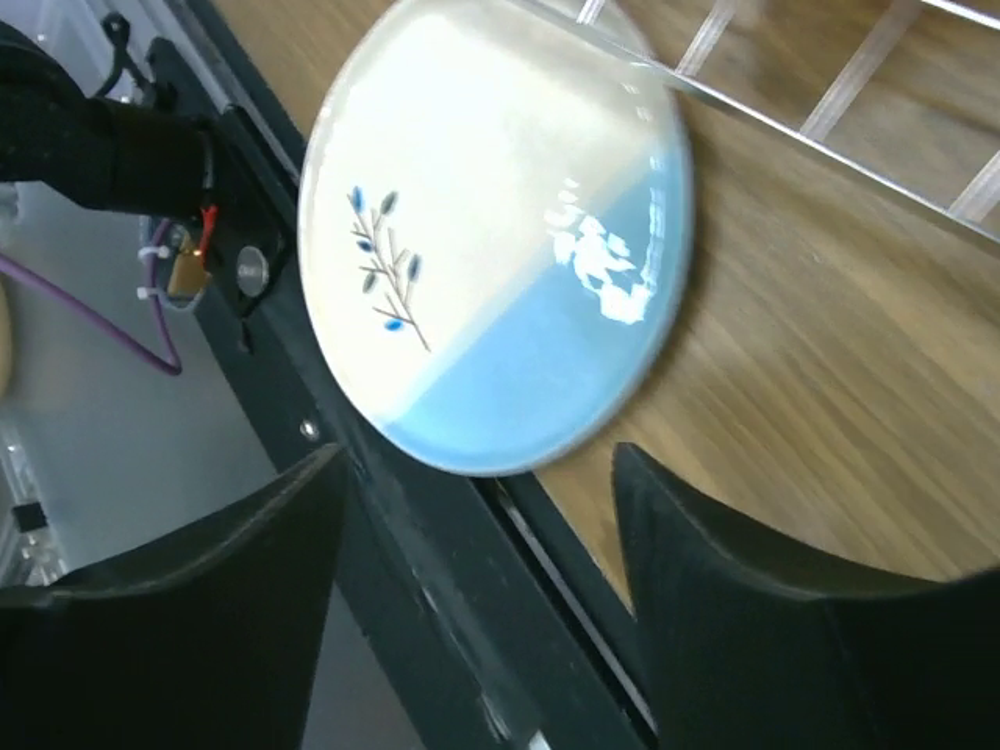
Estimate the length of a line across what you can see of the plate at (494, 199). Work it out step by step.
Physical size: about 19.4 cm
Edge pixels: (386, 437), (583, 43)
Size in pixels = sqrt((583 - 386)^2 + (437 - 43)^2) = 441 px
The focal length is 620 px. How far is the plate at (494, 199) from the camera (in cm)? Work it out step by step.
Distance from the camera = focal length * physical size / size in pixels = 620 * 19.4 / 441 = 27.3 cm
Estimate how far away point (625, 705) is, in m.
0.253
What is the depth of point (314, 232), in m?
0.325
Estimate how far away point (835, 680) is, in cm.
5.0
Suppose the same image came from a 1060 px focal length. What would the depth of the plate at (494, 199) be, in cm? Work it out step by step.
Distance from the camera = focal length * physical size / size in pixels = 1060 * 19.4 / 441 = 46.6 cm
